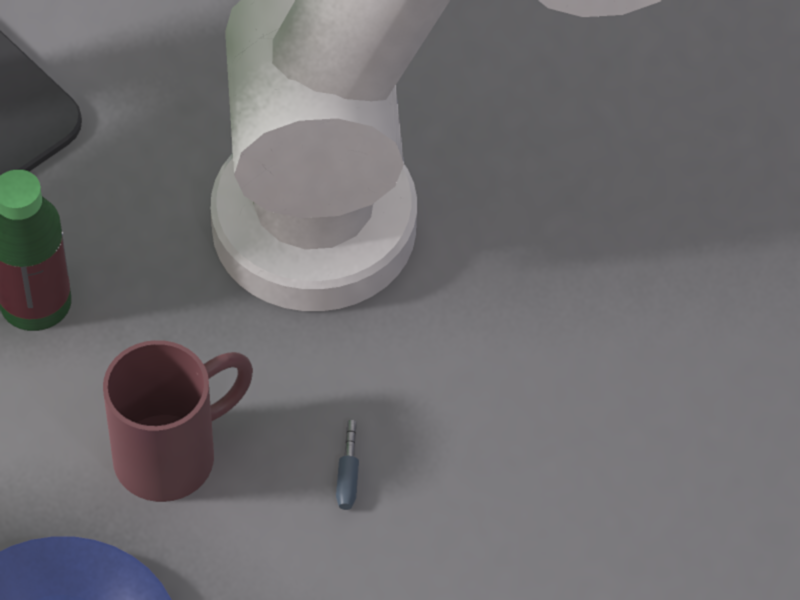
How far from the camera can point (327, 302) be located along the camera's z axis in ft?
5.915

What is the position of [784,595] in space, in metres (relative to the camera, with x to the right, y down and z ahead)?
(0.245, 0.188, 1.705)

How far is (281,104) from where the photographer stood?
1663 mm

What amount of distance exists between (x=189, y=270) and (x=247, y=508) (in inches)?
7.49

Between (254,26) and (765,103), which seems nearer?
(254,26)

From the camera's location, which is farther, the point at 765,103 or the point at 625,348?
the point at 765,103

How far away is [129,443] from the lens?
167.8cm

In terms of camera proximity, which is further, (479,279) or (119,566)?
(479,279)

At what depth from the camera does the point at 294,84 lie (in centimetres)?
166.7

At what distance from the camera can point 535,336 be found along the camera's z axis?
5.932ft

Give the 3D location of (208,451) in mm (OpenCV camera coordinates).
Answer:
(-123, 97, 1721)

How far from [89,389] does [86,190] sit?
0.534 feet

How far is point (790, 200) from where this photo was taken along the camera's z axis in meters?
1.875

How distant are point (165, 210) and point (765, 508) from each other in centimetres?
46.2

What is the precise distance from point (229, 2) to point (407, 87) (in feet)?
0.496

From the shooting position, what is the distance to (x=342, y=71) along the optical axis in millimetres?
1645

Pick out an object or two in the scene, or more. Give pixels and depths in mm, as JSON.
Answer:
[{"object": "plug", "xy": [348, 470], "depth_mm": 1733}]

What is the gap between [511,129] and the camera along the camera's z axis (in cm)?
190.3
